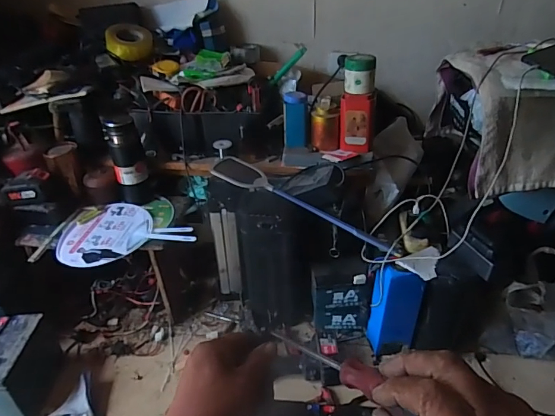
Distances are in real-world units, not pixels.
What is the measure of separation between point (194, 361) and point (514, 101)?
715 millimetres

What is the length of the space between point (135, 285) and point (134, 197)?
273mm

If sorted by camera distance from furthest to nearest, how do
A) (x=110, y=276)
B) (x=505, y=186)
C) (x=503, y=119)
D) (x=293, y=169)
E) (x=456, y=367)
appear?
(x=110, y=276), (x=293, y=169), (x=505, y=186), (x=503, y=119), (x=456, y=367)

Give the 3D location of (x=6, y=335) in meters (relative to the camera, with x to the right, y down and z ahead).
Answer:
(-0.597, 0.281, 0.946)

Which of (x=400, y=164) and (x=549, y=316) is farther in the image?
(x=400, y=164)

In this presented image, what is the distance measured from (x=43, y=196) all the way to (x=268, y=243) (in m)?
0.576

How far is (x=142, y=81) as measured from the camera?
1.104 m

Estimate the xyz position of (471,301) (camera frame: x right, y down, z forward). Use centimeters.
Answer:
(45.0, 21.7, 95.7)

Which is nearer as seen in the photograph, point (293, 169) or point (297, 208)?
point (297, 208)

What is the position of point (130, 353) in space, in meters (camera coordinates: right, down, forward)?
(-0.380, 0.375, 1.100)

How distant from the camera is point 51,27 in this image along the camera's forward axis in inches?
48.09

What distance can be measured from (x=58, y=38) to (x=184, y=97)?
0.488 metres

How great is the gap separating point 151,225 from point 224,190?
208 millimetres

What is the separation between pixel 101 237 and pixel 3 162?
1.258ft

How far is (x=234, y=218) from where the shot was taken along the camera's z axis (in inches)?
41.73

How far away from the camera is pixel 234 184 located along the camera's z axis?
100.2 centimetres

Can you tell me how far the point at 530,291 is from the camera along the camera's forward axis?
0.930 m

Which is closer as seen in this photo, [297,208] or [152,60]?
[297,208]

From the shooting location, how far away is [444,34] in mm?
1186

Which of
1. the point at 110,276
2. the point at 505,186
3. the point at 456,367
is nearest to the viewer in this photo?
the point at 456,367

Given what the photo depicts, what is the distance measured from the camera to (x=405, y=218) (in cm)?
106.2

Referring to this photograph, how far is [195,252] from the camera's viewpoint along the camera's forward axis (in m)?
1.268

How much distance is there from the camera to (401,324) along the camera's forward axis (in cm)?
100.6
